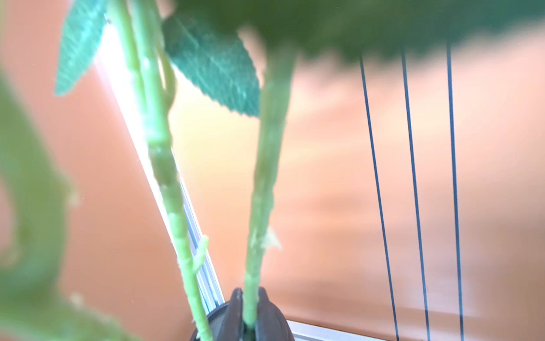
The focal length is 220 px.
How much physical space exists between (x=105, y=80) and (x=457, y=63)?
0.46 meters

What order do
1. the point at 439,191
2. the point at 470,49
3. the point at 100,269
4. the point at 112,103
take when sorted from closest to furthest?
the point at 470,49 → the point at 439,191 → the point at 100,269 → the point at 112,103

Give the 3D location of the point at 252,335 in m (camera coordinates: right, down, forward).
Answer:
(-0.007, 0.051, 0.071)

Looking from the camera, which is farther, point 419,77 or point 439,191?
point 439,191

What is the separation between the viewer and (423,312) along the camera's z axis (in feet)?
1.05

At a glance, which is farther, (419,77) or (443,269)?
(443,269)

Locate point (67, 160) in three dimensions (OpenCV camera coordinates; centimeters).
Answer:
(-27.8, -1.3, 26.9)

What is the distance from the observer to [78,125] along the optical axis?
0.939 ft

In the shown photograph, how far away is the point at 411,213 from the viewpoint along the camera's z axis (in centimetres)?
28.5

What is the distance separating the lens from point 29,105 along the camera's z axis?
0.24m

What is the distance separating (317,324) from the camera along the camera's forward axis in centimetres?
39.5

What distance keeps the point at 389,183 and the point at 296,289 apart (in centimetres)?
23.4

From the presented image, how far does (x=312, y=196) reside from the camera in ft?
1.06

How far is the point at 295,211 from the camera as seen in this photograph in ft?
1.12

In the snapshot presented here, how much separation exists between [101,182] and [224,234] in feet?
0.72

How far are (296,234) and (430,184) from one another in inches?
7.24

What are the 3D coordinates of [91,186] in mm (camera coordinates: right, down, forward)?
(-263, 21, 292)

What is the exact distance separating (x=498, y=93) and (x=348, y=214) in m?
0.18

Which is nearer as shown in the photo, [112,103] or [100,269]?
[100,269]

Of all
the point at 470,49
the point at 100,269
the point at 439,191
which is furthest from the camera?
the point at 100,269

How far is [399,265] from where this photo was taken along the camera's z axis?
310 millimetres

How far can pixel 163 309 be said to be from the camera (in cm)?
37.2

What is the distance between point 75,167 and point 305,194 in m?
0.33
